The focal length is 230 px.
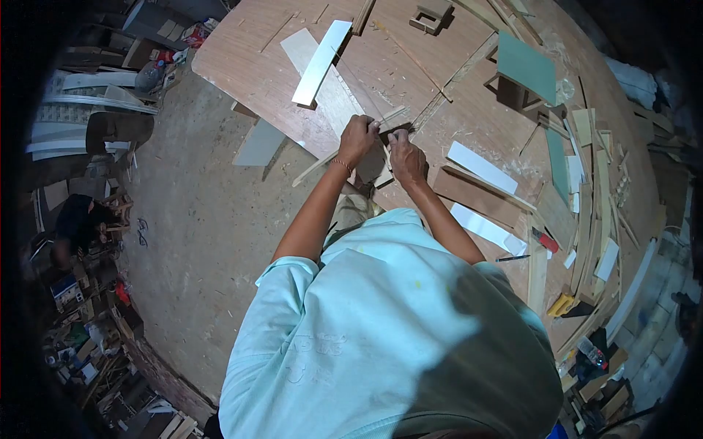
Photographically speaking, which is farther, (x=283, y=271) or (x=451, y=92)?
(x=451, y=92)

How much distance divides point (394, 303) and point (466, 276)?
0.100 metres

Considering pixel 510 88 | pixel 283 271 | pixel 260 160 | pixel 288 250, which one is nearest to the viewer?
pixel 283 271

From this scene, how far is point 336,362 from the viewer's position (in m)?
0.178

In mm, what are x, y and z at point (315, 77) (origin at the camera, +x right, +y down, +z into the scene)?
(-112, -351, 436)

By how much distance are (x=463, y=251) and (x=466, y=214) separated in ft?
0.568

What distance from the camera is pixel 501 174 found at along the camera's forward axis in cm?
46.7

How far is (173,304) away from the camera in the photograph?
1.641 meters

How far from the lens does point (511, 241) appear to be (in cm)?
51.0

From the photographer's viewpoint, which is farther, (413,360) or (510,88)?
(510,88)

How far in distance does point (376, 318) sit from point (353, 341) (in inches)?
1.34

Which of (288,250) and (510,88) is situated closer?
(288,250)

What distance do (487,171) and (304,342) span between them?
0.506m

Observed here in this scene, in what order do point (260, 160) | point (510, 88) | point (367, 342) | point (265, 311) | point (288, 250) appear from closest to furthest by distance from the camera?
point (367, 342) → point (265, 311) → point (288, 250) → point (510, 88) → point (260, 160)

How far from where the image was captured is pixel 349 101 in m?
0.452

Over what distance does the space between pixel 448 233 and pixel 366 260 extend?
0.583ft

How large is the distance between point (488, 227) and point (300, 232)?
1.444 ft

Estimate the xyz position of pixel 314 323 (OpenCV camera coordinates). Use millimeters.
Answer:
(-50, 98, 211)

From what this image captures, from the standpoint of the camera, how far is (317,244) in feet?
1.172

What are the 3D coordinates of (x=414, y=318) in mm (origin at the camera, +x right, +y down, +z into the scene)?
(52, 94, 214)

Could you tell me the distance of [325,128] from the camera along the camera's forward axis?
0.488 meters

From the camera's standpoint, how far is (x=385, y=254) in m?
0.311

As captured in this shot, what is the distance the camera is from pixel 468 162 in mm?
462
